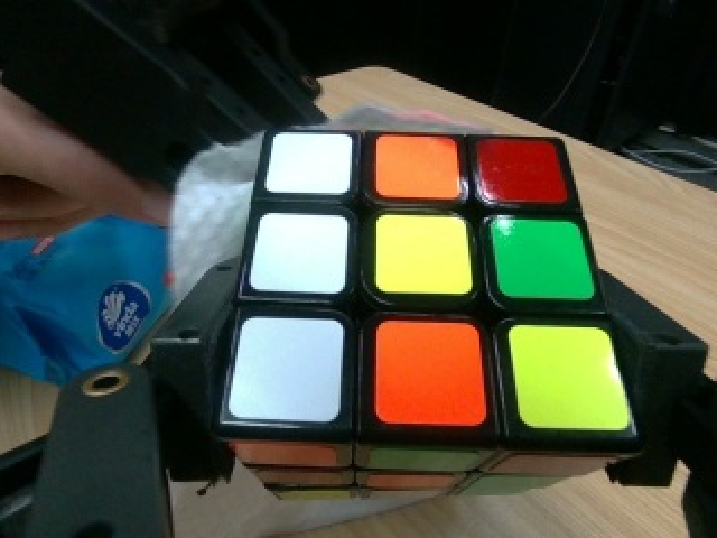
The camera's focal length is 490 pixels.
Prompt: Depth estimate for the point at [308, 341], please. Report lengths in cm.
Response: approximately 7.4 cm

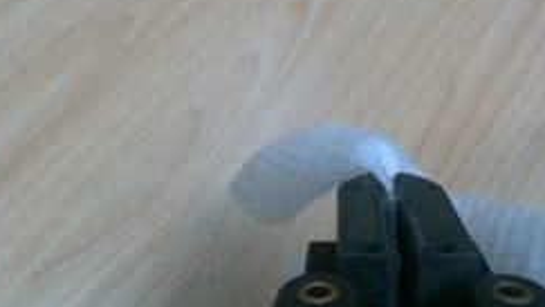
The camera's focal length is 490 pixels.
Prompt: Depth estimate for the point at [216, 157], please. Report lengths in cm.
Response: approximately 22.5 cm

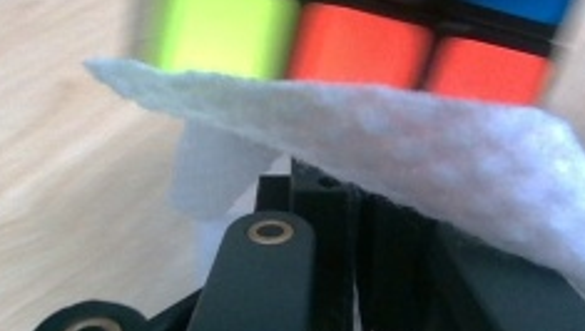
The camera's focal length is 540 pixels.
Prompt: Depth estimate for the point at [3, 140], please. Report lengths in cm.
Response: approximately 20.3 cm

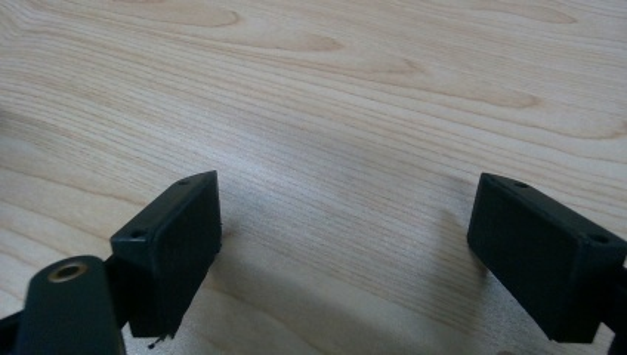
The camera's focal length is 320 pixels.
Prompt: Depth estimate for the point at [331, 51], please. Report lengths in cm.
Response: approximately 14.0 cm

